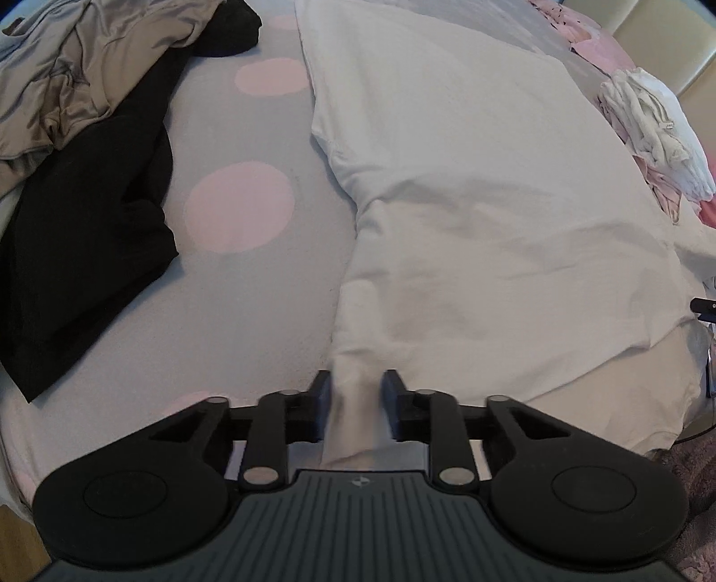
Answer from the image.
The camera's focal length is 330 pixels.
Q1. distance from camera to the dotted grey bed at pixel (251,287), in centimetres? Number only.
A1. 18.3

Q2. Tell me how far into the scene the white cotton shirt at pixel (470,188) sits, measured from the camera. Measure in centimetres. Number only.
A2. 21.9

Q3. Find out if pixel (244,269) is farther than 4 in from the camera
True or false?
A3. true

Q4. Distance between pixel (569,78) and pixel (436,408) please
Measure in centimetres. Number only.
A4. 67.4

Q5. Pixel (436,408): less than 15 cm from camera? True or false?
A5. true

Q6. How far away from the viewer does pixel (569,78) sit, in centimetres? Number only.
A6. 43.3

